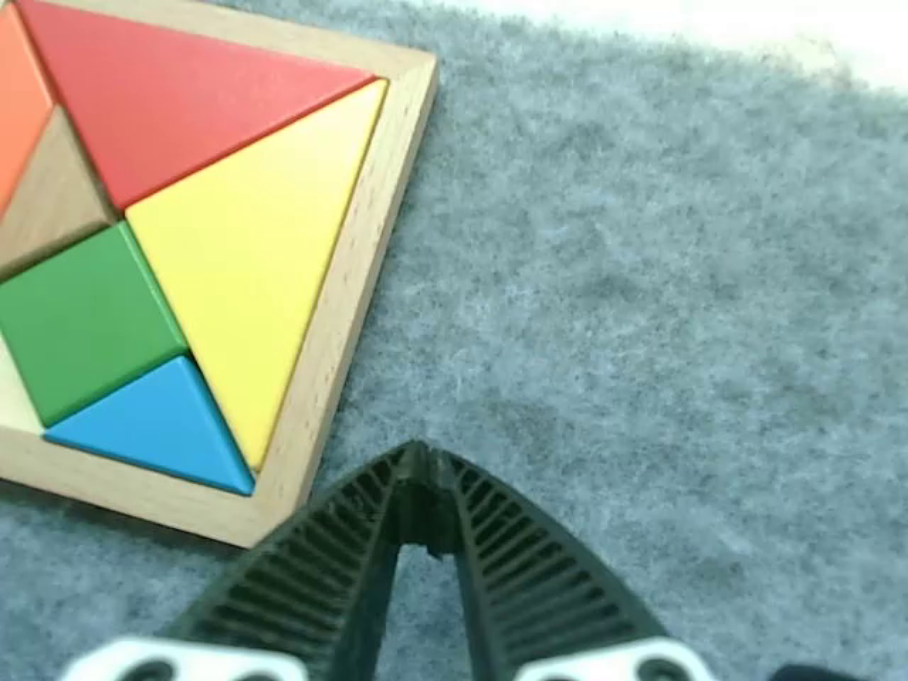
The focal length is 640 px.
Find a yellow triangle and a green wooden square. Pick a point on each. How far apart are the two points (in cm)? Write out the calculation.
Yellow triangle: at (237, 237), depth ≈ 14.0 cm
Green wooden square: at (87, 318), depth ≈ 13.6 cm
Difference across the image ≈ 3.5 cm
Depth difference = 14.0 - 13.6 = 0.4 cm
Total distance = √(difference across the image² + depth difference²) = √(3.5² + 0.4²) = 3.5 cm
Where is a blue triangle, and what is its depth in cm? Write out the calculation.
Pixel: (162, 424)
Edges: (147, 468), (177, 358)
Apparent size = √((177 - 147)² + (468 - 358)²) = 114 px
Real size ≈ 2.3 cm
Depth = focal length · real size / apparent size = 640 · 2.3 / 114 = 12.9 cm
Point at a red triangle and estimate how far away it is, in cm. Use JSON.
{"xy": [162, 102], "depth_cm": 14.7}
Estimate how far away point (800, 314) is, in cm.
14.4
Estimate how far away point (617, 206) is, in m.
0.15
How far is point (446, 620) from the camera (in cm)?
13.2
